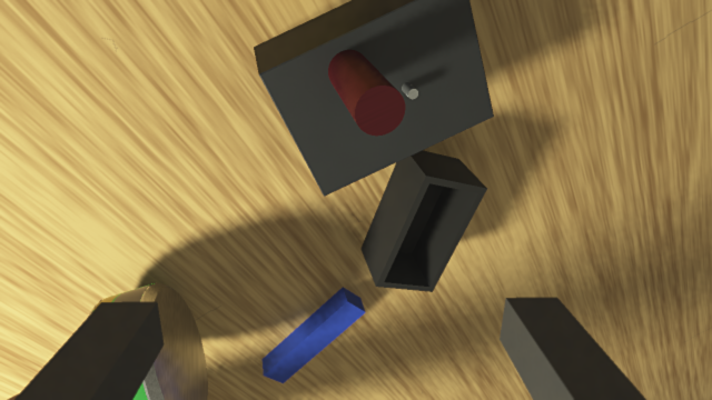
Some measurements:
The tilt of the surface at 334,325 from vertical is 90°.
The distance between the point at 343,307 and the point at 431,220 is 0.08 meters.
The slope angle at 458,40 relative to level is 0°.
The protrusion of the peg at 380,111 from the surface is 0.05 meters.
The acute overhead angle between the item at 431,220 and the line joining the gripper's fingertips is 72°.
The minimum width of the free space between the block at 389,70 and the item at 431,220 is 0.02 meters.
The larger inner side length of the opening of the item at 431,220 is 0.07 meters.
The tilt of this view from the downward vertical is 35°.
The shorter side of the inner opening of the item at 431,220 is 0.03 meters.
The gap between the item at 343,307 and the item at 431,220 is 0.03 meters.
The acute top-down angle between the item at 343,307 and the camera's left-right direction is 43°.
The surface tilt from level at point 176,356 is 90°.
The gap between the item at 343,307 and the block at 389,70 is 0.10 meters.
